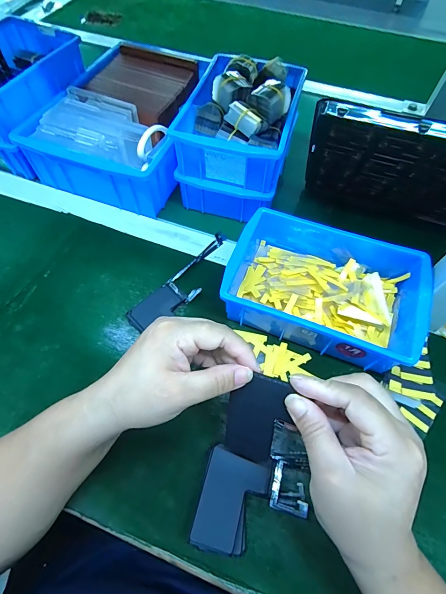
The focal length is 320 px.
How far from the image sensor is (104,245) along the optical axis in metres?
0.430

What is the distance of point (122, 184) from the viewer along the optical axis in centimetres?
41.6

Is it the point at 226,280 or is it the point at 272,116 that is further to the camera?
the point at 272,116

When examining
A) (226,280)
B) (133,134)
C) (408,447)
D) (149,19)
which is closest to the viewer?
(408,447)

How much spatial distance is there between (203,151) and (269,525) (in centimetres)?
38.8

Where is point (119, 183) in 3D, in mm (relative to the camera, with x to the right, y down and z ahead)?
(-134, -147, 416)

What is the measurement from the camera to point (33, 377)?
13.37 inches

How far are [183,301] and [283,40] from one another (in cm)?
77.3

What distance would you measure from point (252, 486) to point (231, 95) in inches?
16.75

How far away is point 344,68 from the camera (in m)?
0.815

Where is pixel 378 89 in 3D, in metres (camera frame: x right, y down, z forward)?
(0.407, -0.541, 0.836)

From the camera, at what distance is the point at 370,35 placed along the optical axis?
0.765 metres

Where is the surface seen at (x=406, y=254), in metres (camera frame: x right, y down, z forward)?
(0.207, -0.048, 0.360)

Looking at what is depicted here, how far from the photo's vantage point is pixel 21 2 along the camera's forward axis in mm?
811

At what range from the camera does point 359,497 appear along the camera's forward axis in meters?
0.174

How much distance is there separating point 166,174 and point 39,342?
26.7cm

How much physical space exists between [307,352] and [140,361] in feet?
0.696

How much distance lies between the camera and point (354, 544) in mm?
178

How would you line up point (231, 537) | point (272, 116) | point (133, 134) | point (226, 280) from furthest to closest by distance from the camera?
point (133, 134) > point (272, 116) > point (226, 280) > point (231, 537)

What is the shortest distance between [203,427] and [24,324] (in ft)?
0.782

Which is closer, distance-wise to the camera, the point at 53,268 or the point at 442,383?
the point at 442,383

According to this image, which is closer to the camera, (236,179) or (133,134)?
(236,179)

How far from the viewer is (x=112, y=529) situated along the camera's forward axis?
0.276 m
